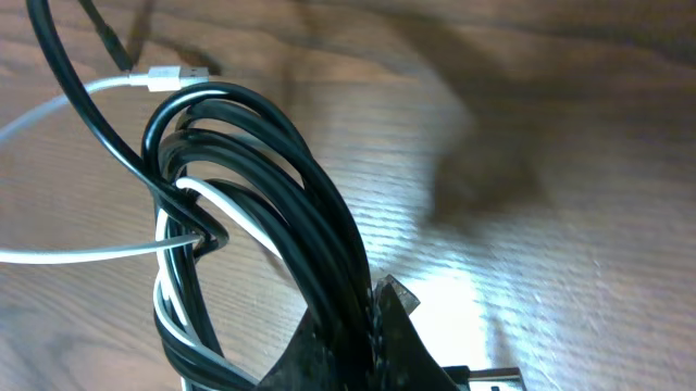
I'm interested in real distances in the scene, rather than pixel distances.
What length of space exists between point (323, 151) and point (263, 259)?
64 millimetres

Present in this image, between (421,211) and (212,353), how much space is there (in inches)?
3.78

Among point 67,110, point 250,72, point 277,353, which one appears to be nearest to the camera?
point 250,72

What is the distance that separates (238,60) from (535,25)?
12.0cm

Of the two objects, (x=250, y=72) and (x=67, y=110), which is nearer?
(x=250, y=72)

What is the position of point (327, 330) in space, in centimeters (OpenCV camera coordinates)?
(-0.4, 2.9, 7.4)

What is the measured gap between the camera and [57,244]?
25.1 centimetres

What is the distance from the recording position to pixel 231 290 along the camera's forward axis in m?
0.189

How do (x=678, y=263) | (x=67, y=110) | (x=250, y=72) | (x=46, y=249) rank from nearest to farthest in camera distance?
(x=678, y=263) → (x=250, y=72) → (x=67, y=110) → (x=46, y=249)

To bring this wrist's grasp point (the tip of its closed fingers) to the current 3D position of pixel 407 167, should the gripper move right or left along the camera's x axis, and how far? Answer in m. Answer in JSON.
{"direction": "right", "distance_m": 0.025}

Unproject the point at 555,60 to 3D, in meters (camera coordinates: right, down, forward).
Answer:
(0.068, -0.043, 0.112)

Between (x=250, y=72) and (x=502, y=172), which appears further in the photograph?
(x=250, y=72)

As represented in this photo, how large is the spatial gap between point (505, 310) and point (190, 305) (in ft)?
0.387

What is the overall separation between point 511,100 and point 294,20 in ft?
0.300

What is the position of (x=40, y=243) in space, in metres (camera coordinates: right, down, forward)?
(-0.226, 0.037, 0.260)

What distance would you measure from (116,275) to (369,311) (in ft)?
0.705

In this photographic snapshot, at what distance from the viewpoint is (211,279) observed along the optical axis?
7.62 inches

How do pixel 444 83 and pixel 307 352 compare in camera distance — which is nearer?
pixel 307 352

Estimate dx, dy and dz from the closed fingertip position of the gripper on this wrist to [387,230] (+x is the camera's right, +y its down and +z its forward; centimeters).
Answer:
(1.8, -2.0, 5.1)

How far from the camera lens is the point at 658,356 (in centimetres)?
11.5

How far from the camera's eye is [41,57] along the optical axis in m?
0.218

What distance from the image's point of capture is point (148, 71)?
18.3 cm

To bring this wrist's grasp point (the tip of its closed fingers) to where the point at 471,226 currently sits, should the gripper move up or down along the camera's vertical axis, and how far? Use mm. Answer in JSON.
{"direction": "up", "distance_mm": 23}

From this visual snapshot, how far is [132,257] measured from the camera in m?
0.219

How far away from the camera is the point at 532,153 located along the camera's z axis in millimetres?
120

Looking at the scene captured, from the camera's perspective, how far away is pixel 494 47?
0.119 metres

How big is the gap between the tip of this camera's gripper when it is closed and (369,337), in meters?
0.023
